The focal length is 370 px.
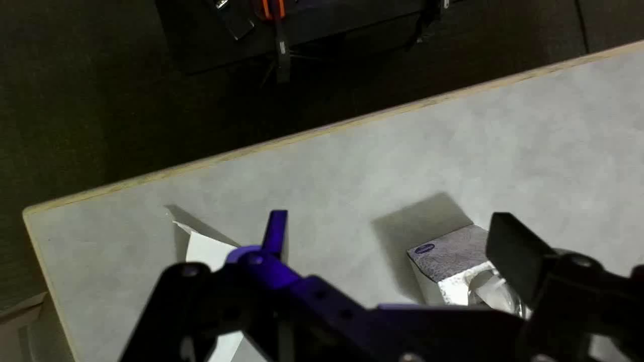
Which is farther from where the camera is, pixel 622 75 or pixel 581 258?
pixel 622 75

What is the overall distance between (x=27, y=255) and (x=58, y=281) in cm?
100.8

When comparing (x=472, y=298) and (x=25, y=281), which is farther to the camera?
(x=25, y=281)

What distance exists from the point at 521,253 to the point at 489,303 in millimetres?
347

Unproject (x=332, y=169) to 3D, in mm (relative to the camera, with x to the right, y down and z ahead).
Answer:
(14, -21, 560)

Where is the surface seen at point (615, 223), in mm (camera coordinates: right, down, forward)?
(460, 65, 582)

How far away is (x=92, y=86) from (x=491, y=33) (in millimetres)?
1403

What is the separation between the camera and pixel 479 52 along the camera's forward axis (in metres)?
1.309

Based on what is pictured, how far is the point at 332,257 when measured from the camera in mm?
575

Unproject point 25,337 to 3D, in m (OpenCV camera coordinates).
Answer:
(-0.737, 0.384, 0.916)

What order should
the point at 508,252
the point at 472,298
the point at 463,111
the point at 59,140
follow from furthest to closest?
the point at 59,140 > the point at 463,111 > the point at 472,298 > the point at 508,252

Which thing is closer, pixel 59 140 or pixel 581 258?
pixel 581 258

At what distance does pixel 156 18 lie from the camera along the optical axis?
1.258 meters

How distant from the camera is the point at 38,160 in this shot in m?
1.292

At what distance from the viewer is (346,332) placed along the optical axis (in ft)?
0.257

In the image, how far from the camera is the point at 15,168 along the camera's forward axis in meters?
1.292

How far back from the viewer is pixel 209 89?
1.288 metres

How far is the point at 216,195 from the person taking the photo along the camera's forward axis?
0.558 m

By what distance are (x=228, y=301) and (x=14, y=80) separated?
1.589 metres

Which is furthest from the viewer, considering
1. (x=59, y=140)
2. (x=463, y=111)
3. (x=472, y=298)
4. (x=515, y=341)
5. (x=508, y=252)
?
(x=59, y=140)

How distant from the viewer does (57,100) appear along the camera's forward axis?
127.5 centimetres

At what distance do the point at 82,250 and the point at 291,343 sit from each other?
1.915 feet

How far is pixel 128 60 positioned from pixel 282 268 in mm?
1405
